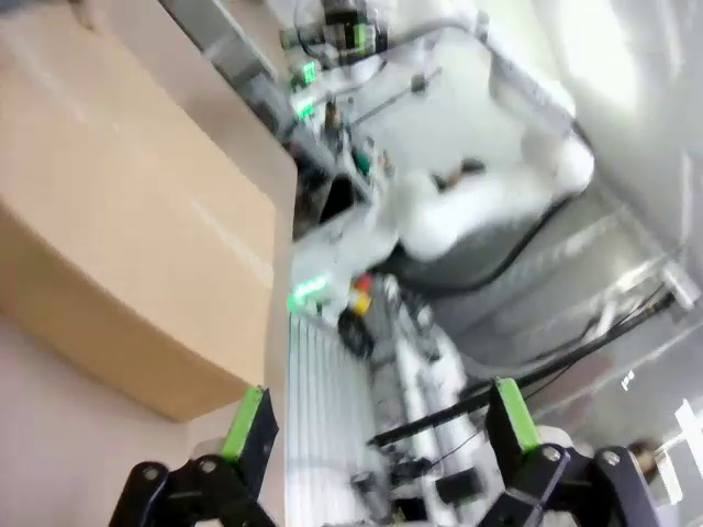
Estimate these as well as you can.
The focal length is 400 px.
Along the camera's viewing axis, pixel (420, 439) is 3 ft out.
The distance from the camera to pixel (477, 90) minus the distance to pixel (69, 335) comes out to 8 ft.
Pixel (605, 30) and pixel (69, 335) sit about 8 ft from each other.
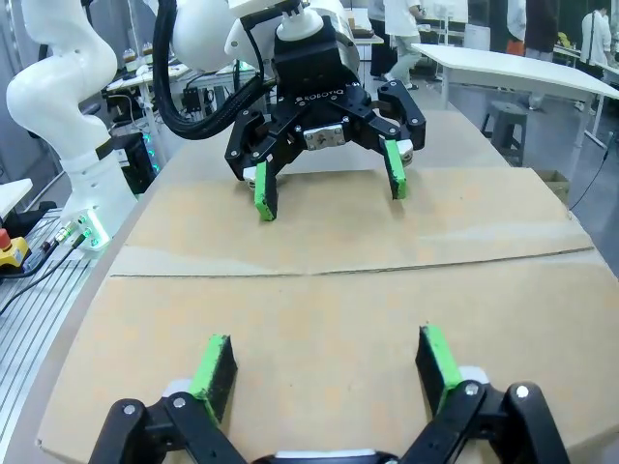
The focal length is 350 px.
Along the camera's viewing axis, pixel (359, 177) is 1 ft out.
Pixel (305, 331) and pixel (48, 153) sit about 14 ft from each other.
